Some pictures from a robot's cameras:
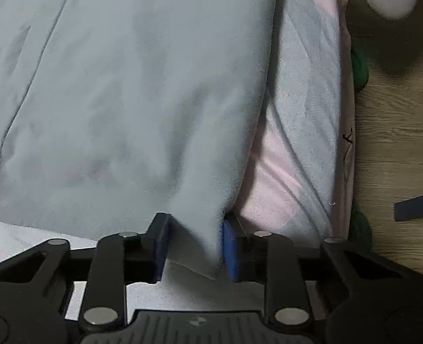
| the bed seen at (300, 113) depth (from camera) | 17 centimeters. |
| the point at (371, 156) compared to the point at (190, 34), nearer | The point at (190, 34). |
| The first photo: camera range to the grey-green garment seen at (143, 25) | 19 centimeters. |
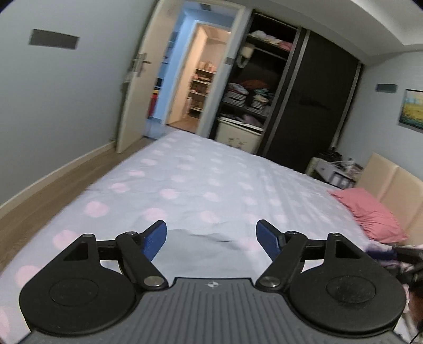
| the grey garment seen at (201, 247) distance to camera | 54 centimeters. |
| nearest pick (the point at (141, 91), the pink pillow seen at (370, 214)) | The pink pillow seen at (370, 214). |
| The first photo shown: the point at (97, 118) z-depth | 18 centimeters. |
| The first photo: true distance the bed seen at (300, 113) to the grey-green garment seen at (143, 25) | 11 centimeters. |
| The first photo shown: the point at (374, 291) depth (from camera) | 7 centimeters. |
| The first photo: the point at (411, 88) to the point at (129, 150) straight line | 73 centimeters. |
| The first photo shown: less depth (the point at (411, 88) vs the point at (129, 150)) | The point at (129, 150). |
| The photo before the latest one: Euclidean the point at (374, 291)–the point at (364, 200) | 64 centimeters. |
